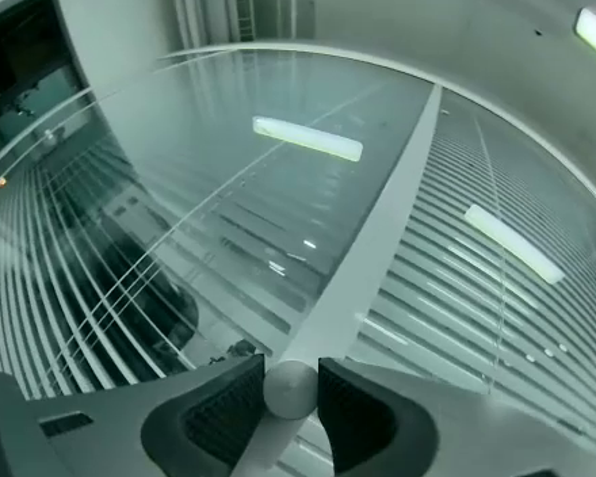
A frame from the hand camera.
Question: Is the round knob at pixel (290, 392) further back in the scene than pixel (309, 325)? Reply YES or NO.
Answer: NO

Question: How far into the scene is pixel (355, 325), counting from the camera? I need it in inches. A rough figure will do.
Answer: 4 in

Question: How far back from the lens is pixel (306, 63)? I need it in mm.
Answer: 707 mm

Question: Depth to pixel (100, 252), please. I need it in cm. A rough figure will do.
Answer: 17 cm

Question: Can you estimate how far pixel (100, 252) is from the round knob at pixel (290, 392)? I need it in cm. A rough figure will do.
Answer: 24 cm

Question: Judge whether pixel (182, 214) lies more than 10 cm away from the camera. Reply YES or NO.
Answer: YES

